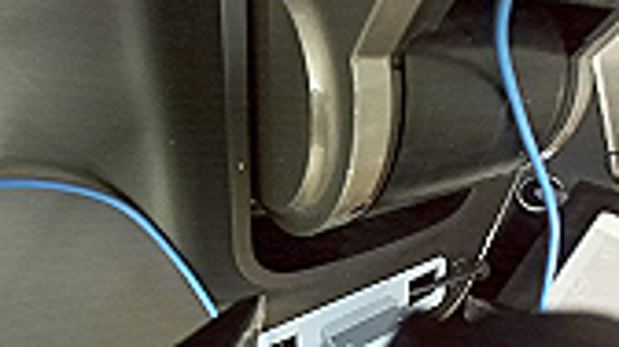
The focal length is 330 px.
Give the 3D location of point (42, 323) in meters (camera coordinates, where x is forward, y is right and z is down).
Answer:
(0.162, -0.129, 0.069)

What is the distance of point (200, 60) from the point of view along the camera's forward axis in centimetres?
15.2

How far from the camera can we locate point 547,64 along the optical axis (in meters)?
0.161

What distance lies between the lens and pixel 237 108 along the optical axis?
15.1 centimetres

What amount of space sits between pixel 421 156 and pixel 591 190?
3.771ft

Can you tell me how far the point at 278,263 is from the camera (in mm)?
205

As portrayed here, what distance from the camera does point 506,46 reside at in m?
0.137

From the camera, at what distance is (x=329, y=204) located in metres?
0.133

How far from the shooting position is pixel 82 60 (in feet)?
0.483

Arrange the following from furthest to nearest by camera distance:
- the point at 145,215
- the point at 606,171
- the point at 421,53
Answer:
the point at 606,171, the point at 145,215, the point at 421,53

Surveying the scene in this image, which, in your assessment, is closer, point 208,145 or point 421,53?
point 421,53

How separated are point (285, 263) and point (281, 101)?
0.111 metres

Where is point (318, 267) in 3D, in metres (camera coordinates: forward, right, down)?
(0.213, 0.009, 0.055)

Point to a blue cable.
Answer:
[525, 119]

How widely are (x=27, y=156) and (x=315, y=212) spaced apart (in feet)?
0.424

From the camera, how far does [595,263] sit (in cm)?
89.6

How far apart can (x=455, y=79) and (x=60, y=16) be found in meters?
0.166

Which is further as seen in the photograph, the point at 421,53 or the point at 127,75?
the point at 127,75
